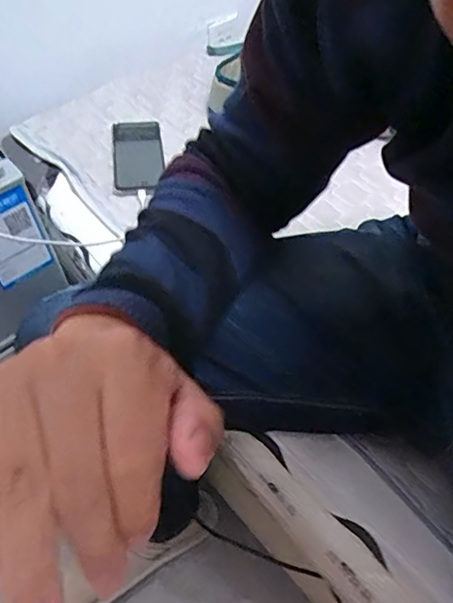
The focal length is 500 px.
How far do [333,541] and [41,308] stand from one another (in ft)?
1.151

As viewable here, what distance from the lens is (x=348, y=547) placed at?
45.3cm

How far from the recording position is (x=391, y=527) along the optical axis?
0.437m

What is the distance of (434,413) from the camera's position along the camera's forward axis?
41.6cm

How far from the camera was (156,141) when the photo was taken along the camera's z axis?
0.795m

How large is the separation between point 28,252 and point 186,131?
1.268ft

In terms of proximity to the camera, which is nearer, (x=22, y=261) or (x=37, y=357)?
(x=37, y=357)

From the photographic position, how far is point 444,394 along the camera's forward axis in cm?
39.9

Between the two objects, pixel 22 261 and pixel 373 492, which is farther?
pixel 22 261

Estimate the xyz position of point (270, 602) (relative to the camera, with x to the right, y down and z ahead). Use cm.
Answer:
(7.7, 52.6, 85.6)

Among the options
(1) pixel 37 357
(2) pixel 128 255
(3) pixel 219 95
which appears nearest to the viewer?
(1) pixel 37 357

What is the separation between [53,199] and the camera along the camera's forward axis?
739mm

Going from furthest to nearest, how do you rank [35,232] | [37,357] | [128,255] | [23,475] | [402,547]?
[35,232] → [402,547] → [128,255] → [37,357] → [23,475]

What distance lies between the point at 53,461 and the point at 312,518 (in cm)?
36.3

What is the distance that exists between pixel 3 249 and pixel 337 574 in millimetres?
473

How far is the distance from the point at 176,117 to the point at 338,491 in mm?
653

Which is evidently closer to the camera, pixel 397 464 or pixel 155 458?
pixel 155 458

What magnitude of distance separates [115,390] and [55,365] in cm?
2.6

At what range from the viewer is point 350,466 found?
1.559 feet

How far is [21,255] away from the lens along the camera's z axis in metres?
0.568

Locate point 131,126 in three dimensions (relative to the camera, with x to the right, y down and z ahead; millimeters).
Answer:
(-152, -279, 814)

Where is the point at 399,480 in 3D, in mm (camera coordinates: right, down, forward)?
(158, 163, 448)

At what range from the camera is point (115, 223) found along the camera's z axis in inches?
26.98
